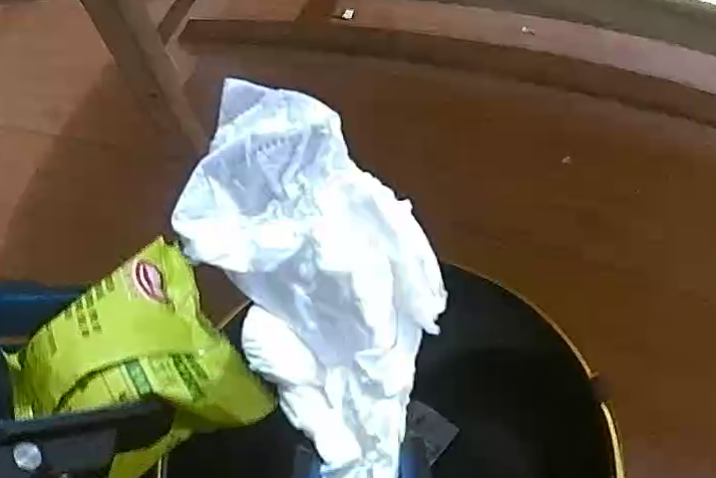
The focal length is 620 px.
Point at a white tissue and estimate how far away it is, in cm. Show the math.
Position in the image: (333, 258)
Edges: (263, 376), (444, 304)
Apparent size = √((444 − 263)² + (376 − 304)²) = 195 px
True size ≈ 3.9 cm
Distance = focal length × true size ÷ apparent size = 620 × 3.9 ÷ 195 = 12.4 cm
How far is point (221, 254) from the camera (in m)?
0.125
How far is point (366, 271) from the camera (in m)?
0.113
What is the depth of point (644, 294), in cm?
52.2
